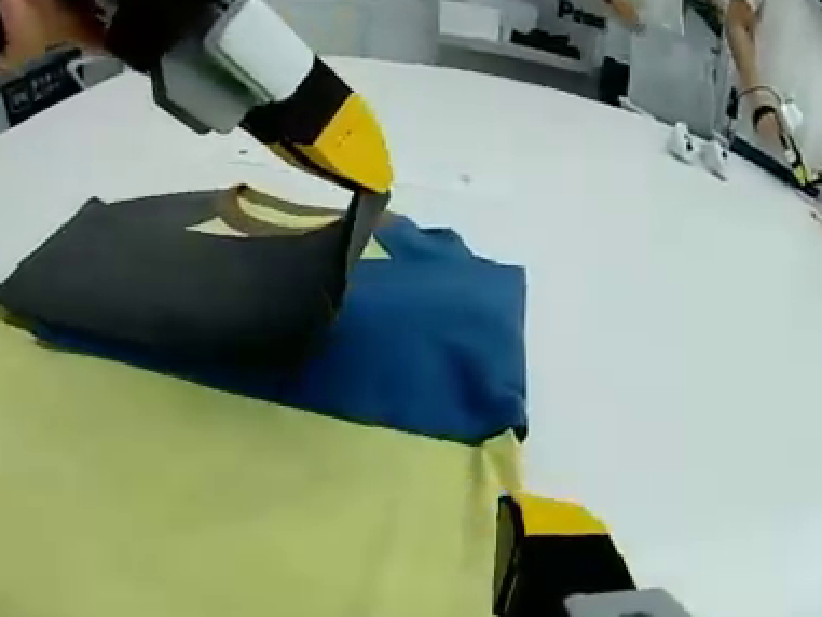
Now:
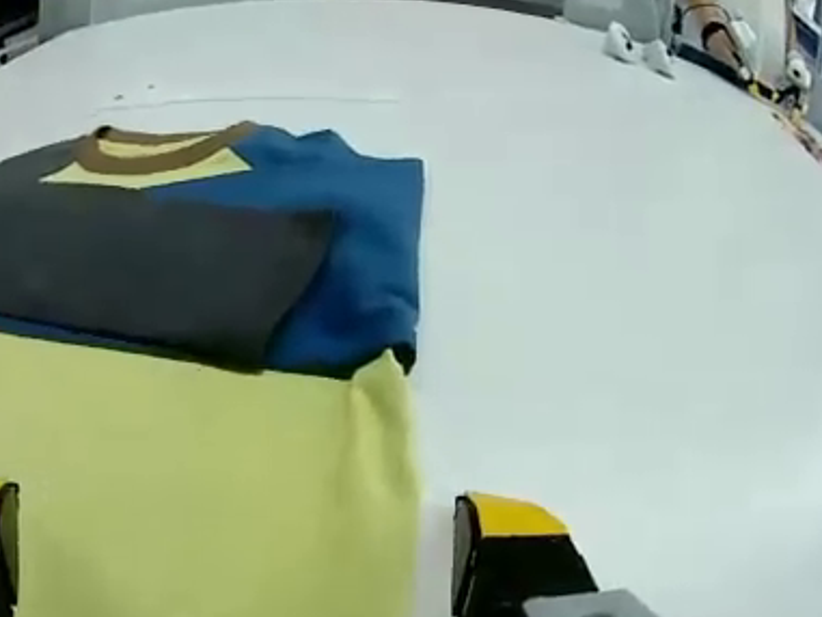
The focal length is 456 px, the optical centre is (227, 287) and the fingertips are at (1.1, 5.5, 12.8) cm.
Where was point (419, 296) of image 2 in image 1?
[526, 390]
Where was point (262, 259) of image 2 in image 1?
[395, 337]
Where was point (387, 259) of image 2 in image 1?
[500, 354]
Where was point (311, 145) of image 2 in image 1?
[438, 242]
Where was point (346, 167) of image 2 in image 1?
[467, 267]
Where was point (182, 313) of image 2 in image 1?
[313, 375]
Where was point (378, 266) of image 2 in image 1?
[493, 359]
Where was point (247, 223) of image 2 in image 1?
[386, 304]
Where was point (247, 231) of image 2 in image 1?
[385, 311]
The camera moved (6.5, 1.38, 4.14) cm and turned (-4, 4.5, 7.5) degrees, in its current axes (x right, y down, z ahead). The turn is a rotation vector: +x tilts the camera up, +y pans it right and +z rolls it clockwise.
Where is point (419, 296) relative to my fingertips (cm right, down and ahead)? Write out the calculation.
Match in image 1: (526, 390)
Lens distortion: too large to triangulate
Depth ≈ 16.3 cm
Right of the camera ≈ 7.3 cm
Down from the camera ≈ 0.3 cm
From the fingertips = (right, down, depth) - fingertips = (7.3, 0.3, 16.3) - (1.1, 5.5, 12.8) = (6.2, -5.2, 3.5) cm
Between the fingers? no
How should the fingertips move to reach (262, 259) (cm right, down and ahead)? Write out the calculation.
Match in image 1: (395, 337)
Lens distortion: too large to triangulate
Depth ≈ 19.6 cm
Right of the camera = (x - centre x) · depth / focal length = (262 - 227) · 19.6 / 456 = 1.5 cm
Down from the camera = (y - centre y) · depth / focal length = (259 - 287) · 19.6 / 456 = -1.2 cm
From the fingertips = (right, down, depth) - fingertips = (1.5, -1.2, 19.6) - (1.1, 5.5, 12.8) = (0.4, -6.7, 6.8) cm
Between the fingers? no
